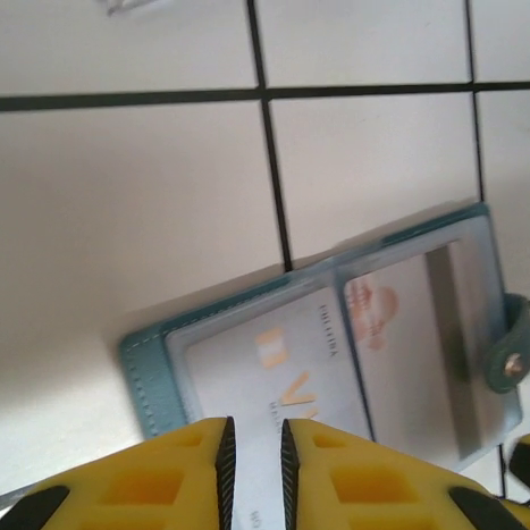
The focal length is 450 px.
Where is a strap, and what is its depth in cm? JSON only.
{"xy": [510, 358], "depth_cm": 17.4}
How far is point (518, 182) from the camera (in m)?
0.202
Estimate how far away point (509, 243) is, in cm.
20.2
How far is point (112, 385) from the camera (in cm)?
12.8
